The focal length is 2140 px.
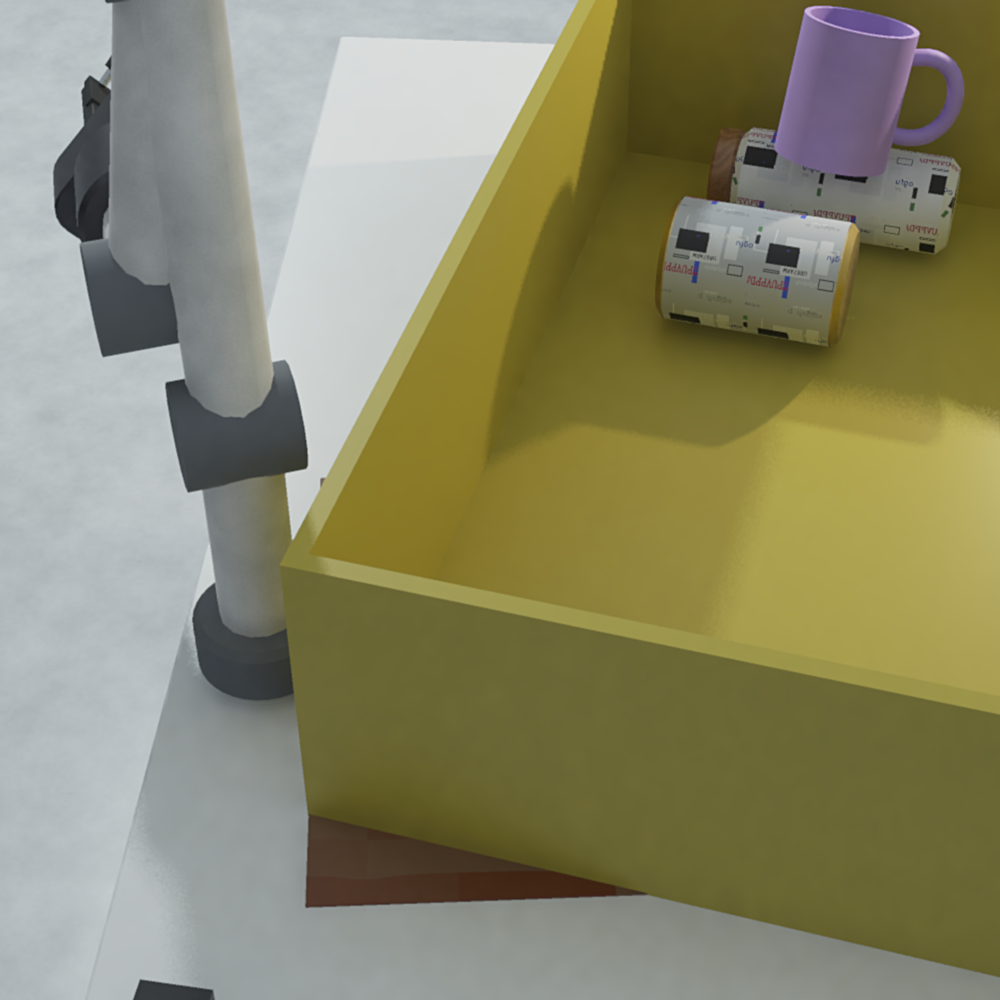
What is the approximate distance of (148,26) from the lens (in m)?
0.866

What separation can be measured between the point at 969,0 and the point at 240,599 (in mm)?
594

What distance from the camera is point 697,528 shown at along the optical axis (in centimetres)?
116.9

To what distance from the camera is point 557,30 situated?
9.032 ft

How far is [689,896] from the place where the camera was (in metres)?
0.985

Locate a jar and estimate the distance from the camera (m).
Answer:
(871,202), 1.317 m

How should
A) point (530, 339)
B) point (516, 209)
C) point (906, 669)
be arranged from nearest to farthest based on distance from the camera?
point (906, 669), point (516, 209), point (530, 339)

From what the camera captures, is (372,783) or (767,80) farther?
(767,80)

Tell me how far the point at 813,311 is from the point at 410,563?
0.308 metres

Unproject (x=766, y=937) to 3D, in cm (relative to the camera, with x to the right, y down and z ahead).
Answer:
(12.2, 20.0, 97.6)

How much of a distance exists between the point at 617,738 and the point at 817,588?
247 millimetres

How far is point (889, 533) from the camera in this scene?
1165mm

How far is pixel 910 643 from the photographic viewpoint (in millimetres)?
1105

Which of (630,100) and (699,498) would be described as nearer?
(699,498)

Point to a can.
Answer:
(757, 270)

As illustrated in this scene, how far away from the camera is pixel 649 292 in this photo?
4.345 ft

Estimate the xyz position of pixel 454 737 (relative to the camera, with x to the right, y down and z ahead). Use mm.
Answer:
(-20, 106, 957)

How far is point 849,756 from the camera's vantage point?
0.890 metres

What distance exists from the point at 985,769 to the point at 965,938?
0.114 m
